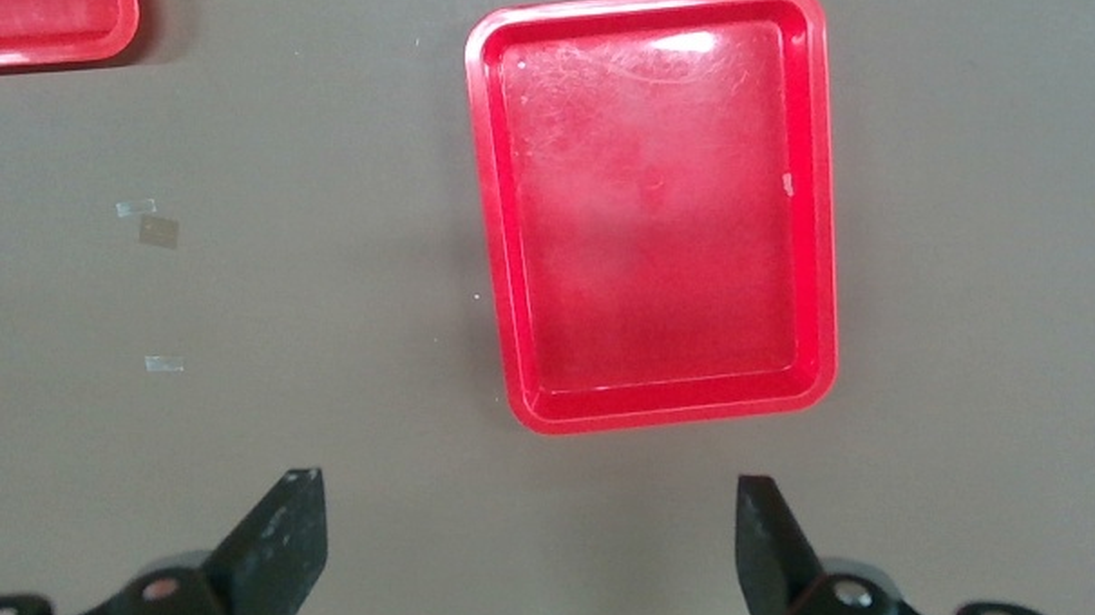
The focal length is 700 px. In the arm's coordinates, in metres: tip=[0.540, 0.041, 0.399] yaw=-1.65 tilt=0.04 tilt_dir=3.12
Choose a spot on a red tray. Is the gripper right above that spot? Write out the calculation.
Red tray: at (654, 127)
Where the gripper would land: (564, 230)
Error right in the image ≈ 0.072 m
Error up in the image ≈ 0.082 m
Image right, in the arm's axes = (cos(yaw), sin(yaw)) = (cos(-1.65), sin(-1.65)) = (-0.079, -0.997)
Image up, in the arm's axes = (-sin(yaw), cos(yaw)) = (0.997, -0.079)
Move = error right · image right + error up · image up = 0.072 · (-0.079, -0.997) + 0.082 · (0.997, -0.079) = (0.076, -0.078) m
Goal = tip + move = (0.540, 0.041) + (0.076, -0.078) = (0.616, -0.037) m
Length of the move = √(0.076² + (-0.078)²) = 0.109 m
Lined up (within 0.02 m)? 0.109 ≥ 0.02, so no
